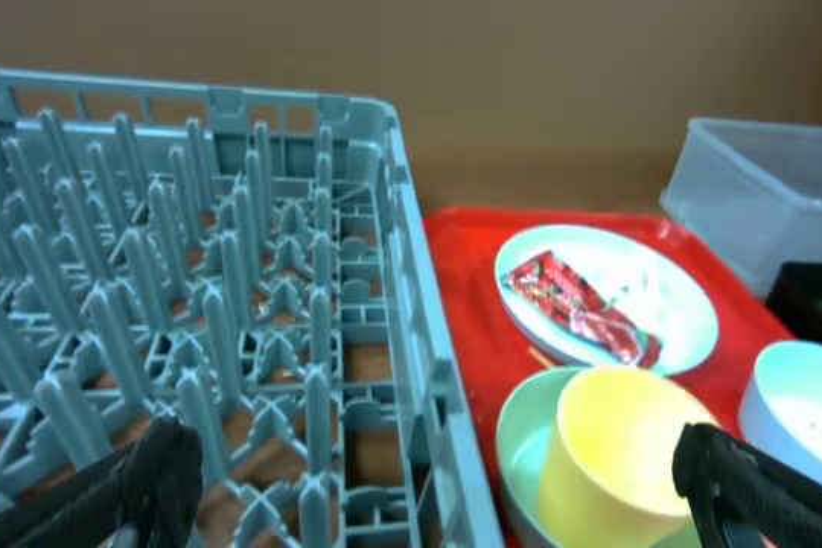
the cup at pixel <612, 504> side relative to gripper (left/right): right
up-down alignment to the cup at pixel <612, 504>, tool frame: 10 cm down
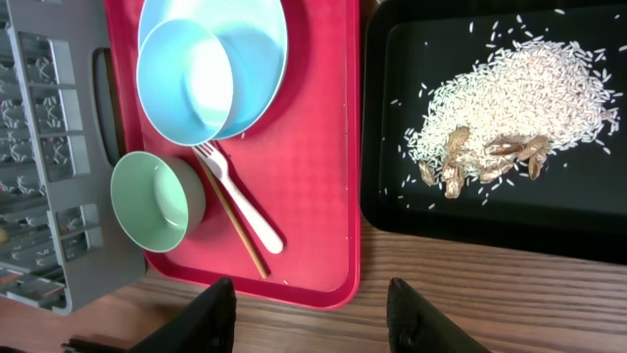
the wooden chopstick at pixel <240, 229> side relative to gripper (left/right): left
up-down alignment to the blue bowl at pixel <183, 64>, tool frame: 4 cm up
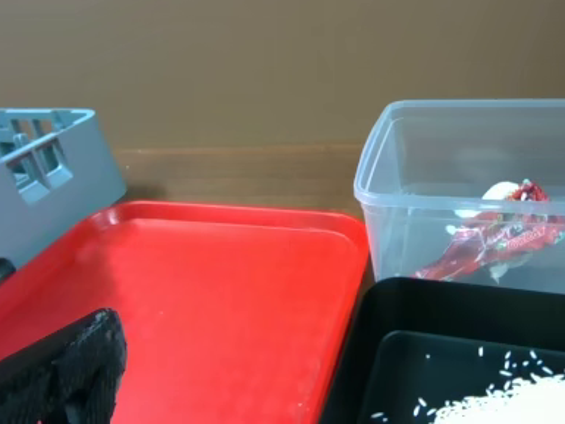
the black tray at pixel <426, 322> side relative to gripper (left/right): right
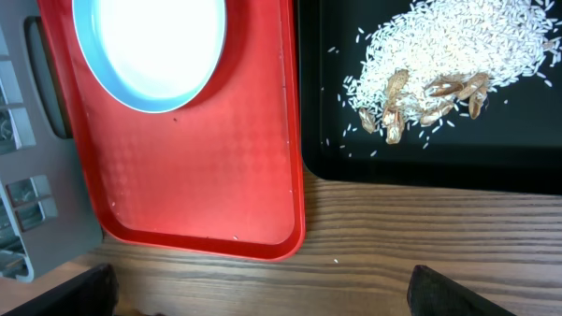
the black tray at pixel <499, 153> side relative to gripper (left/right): right
